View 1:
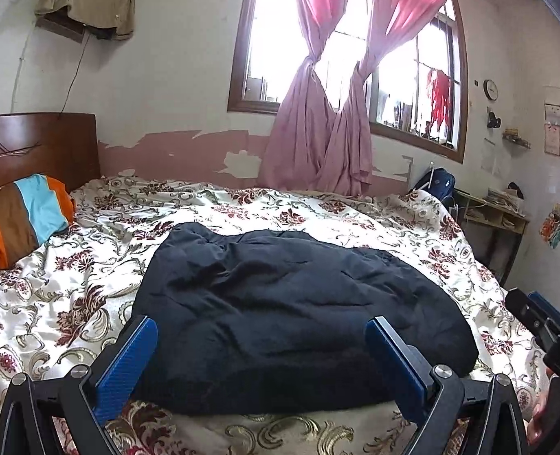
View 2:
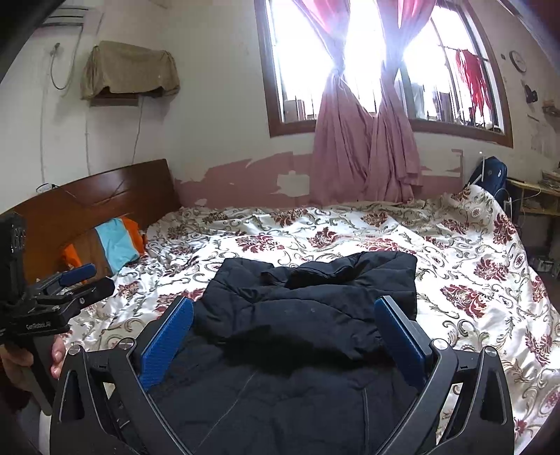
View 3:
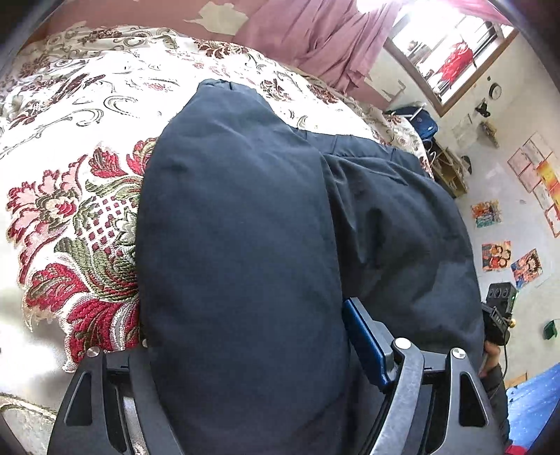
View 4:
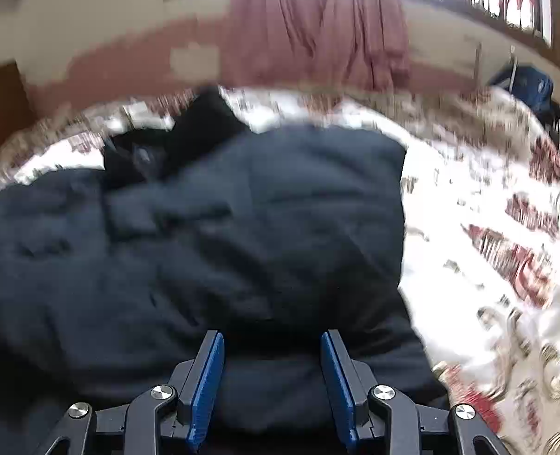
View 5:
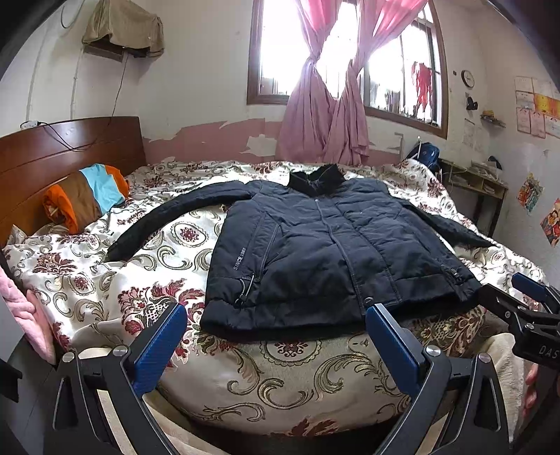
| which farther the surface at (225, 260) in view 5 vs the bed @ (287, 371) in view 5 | The surface at (225, 260) in view 5 |
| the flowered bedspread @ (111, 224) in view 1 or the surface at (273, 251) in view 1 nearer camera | The surface at (273, 251) in view 1 |
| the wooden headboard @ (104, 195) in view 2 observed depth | 945 mm |
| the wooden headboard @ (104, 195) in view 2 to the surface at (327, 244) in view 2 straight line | 1265 mm |
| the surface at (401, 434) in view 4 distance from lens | 52 mm |
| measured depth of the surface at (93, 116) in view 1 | 1132 mm |
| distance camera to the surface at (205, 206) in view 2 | 1597 mm |
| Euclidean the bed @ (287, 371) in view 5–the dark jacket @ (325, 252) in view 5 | 192 mm |
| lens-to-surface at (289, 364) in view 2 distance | 299 mm |
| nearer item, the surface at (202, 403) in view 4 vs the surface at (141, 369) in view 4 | The surface at (202, 403) in view 4 |
